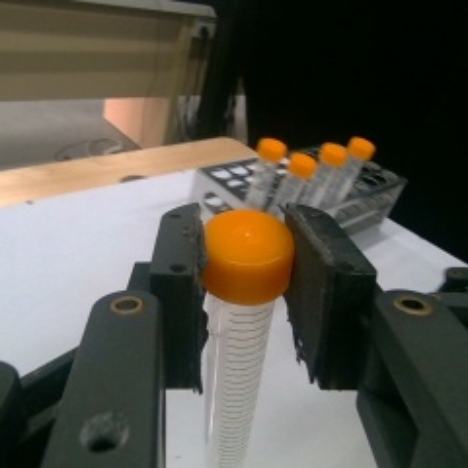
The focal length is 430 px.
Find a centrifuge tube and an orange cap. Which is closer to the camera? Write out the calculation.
Centrifuge tube: at (272, 151), depth ≈ 33.4 cm
Orange cap: at (234, 268), depth ≈ 9.3 cm
Comparison: 9.3 < 33.4
Closer to the camera: orange cap
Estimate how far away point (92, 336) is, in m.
0.07
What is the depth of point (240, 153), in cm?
68.5
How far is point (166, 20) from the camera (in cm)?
162.0
